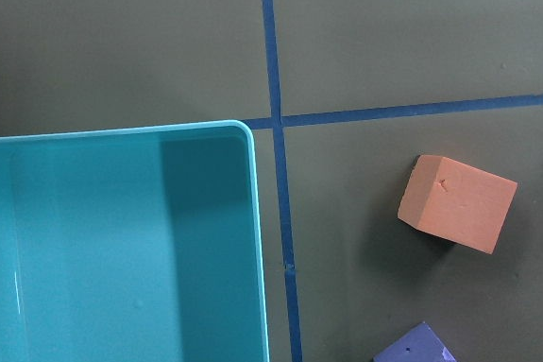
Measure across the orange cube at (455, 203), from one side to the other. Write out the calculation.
Real size ≈ 6.0 cm
Edge pixels: (443, 237), (469, 165)
Apparent size = √((469 − 443)² + (237 − 165)²) = 77 px
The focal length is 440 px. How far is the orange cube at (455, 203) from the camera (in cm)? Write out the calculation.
Depth = focal length × real size ÷ apparent size = 440 × 6.0 ÷ 77 = 34.3 cm
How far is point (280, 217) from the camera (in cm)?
40.5
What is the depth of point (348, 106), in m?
0.40
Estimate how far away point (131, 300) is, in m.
0.41
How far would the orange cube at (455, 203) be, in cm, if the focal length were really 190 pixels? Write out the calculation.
Depth = focal length × real size ÷ apparent size = 190 × 6.0 ÷ 77 = 14.8 cm
